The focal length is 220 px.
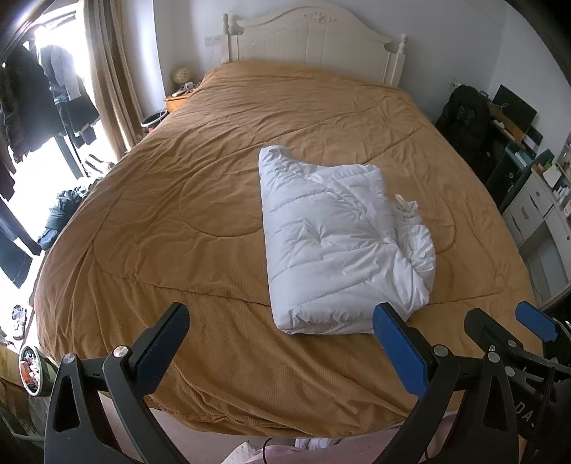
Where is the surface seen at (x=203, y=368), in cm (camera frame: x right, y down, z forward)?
(-10.8, 17.7, 24.8)

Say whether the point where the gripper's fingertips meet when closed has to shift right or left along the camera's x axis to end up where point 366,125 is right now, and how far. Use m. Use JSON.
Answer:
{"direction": "right", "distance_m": 0.336}

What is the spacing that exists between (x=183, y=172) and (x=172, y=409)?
1.641 ft

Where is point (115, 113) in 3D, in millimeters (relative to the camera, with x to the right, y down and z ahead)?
(-1330, -1000, 1146)

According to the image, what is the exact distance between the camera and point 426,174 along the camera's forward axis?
549mm

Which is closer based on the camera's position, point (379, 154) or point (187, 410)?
point (187, 410)

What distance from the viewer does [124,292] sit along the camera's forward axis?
0.921ft

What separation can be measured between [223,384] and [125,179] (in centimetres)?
52.6

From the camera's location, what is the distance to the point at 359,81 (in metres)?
1.262

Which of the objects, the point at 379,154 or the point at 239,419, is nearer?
the point at 239,419

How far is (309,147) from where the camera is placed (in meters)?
0.586

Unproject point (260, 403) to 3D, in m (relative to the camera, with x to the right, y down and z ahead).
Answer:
(-0.029, 0.216, 0.228)

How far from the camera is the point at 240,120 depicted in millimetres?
698

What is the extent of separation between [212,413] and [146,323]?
15.7 centimetres

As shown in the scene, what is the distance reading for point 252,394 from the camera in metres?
0.235

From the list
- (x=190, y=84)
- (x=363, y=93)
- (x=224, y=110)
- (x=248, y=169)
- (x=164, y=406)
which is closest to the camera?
(x=164, y=406)

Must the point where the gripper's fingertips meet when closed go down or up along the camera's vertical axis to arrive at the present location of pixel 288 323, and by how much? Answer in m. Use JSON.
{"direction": "down", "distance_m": 0.067}

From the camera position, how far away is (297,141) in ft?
1.991

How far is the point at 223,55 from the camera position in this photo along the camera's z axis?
4.237 feet

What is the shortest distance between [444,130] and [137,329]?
2180 millimetres

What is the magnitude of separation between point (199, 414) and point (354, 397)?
0.211 meters

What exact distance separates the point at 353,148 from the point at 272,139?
24.8cm

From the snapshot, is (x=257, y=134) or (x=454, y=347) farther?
(x=257, y=134)

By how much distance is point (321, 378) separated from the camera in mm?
251

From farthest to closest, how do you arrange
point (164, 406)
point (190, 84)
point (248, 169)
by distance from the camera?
point (190, 84)
point (248, 169)
point (164, 406)

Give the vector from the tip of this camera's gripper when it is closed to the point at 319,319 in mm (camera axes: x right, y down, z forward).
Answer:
(47, 65, 125)

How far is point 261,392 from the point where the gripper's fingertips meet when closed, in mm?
201
